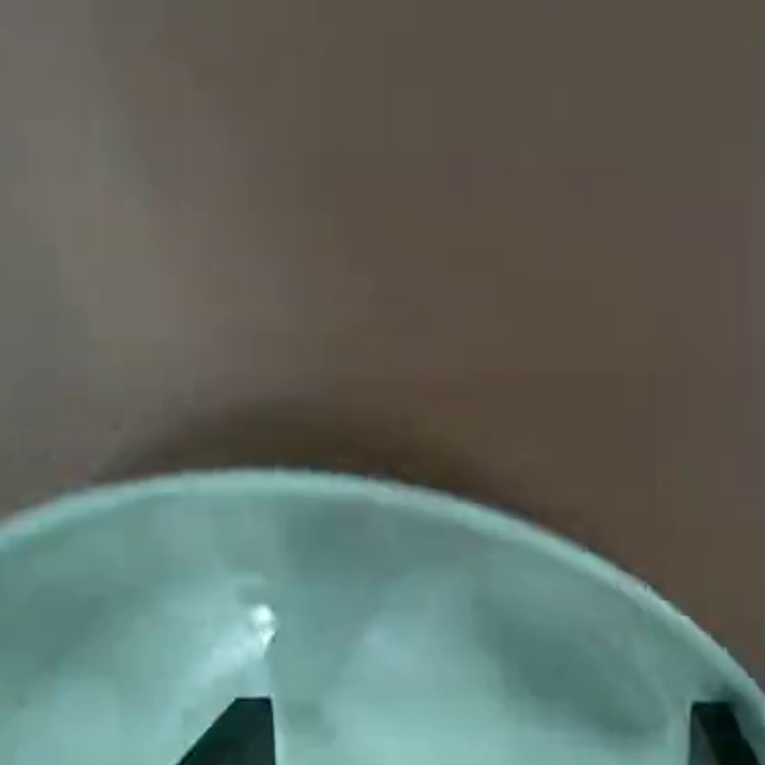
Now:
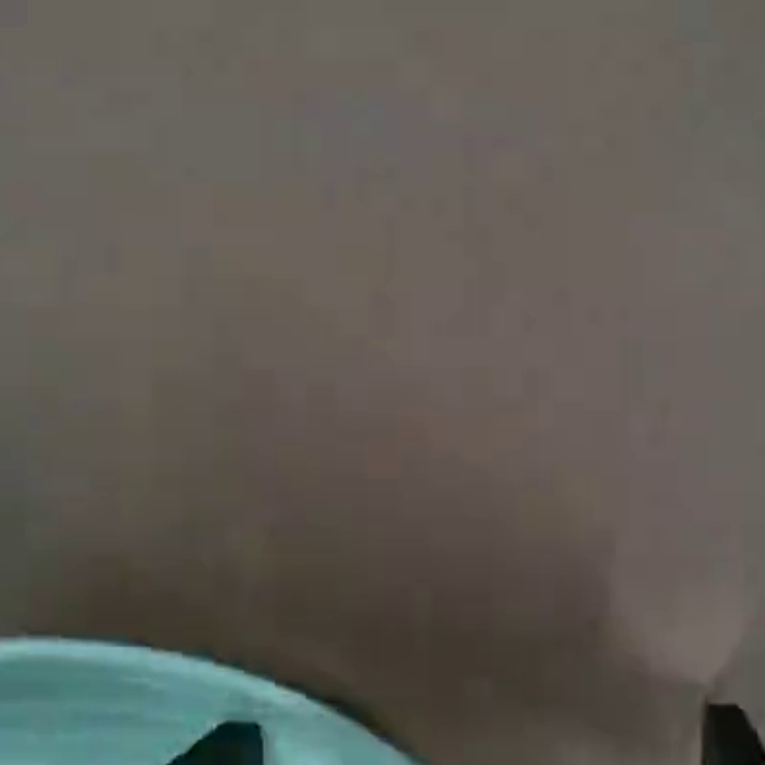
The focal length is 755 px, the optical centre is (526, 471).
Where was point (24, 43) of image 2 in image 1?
out of view
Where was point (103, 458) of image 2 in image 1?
out of view
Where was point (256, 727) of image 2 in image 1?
on the gripper
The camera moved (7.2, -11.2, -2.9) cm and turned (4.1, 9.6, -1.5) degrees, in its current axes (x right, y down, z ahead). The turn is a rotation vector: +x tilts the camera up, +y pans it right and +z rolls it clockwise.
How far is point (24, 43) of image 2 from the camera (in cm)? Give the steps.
Same point in image 1: out of view, so can't triangulate
Depth by eye ≈ 10.5 cm
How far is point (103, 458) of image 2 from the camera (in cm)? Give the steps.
Same point in image 1: out of view, so can't triangulate
Depth by eye ≈ 12.4 cm
